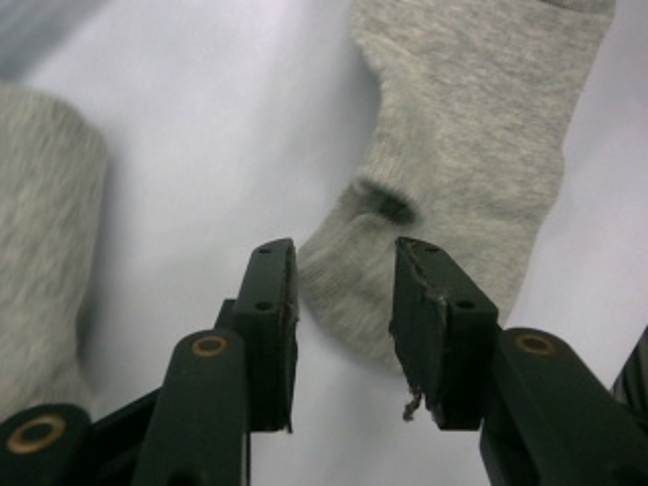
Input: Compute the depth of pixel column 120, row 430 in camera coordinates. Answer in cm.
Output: About 6.1 centimeters
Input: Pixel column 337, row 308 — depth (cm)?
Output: About 11.6 centimeters
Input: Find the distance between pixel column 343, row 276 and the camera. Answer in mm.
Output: About 115 millimeters
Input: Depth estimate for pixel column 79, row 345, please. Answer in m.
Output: About 0.117 meters
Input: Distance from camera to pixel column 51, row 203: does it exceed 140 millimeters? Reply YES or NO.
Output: NO
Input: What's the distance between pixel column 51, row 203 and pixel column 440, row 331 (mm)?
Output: About 90 millimeters
